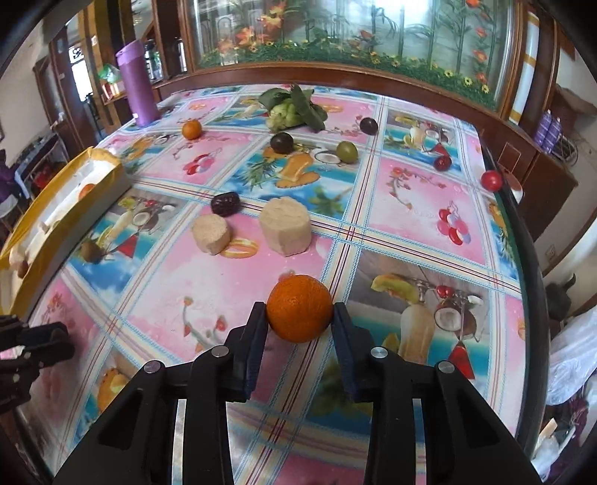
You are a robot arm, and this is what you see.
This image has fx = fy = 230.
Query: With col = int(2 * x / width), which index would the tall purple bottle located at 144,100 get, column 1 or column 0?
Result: column 0
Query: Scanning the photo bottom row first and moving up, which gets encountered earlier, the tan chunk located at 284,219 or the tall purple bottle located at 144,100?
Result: the tan chunk
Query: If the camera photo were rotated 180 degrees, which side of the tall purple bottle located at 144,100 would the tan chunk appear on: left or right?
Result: left
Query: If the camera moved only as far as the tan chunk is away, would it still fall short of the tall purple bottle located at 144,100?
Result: yes
